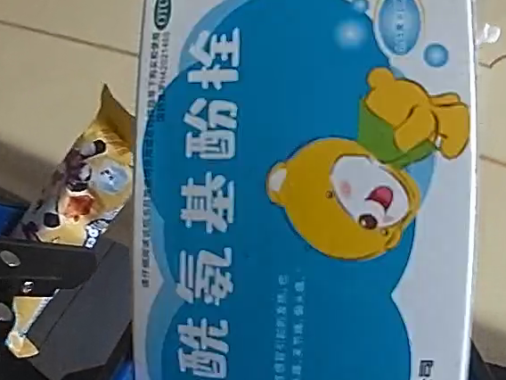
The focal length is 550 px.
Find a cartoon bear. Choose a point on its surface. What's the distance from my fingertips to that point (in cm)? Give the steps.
Where the fingertips would meet: pixel (297, 334), depth ≈ 12.9 cm
Cartoon bear: pixel (315, 198), depth ≈ 8.7 cm
Ahead = object depth - fingertip depth = 8.7 - 12.9 = -4.2 cm
Right of the fingertips ≈ 0.2 cm
Down from the fingertips ≈ -3.4 cm
Straight-line distance = sqrt(ahead^2 + right^2 + down^2) = sqrt((-4.2)^2 + 0.2^2 + (-3.4)^2) = 5.4 cm
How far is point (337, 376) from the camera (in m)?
0.085
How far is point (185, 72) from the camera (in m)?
0.094
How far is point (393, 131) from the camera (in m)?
0.086
